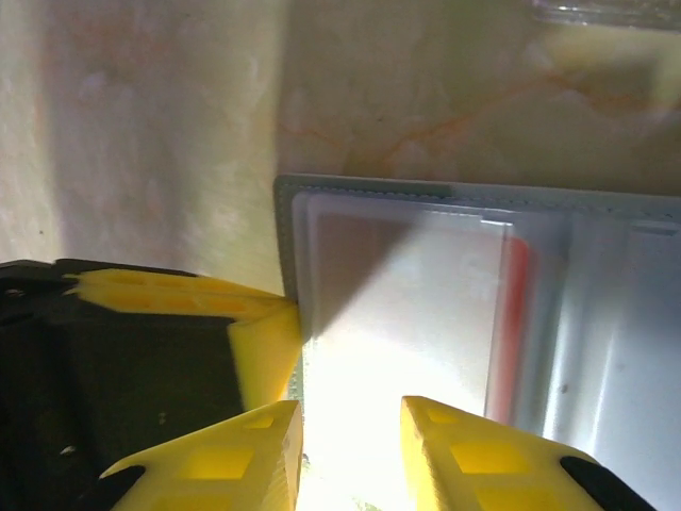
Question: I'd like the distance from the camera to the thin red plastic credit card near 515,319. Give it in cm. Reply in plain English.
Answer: Close to 8.8 cm.

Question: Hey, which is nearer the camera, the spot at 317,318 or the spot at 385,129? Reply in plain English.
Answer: The spot at 385,129, I think.

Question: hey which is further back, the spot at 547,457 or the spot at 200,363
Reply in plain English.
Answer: That would be the spot at 200,363.

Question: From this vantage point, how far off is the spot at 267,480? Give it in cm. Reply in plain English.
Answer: The spot at 267,480 sits about 6.0 cm away.

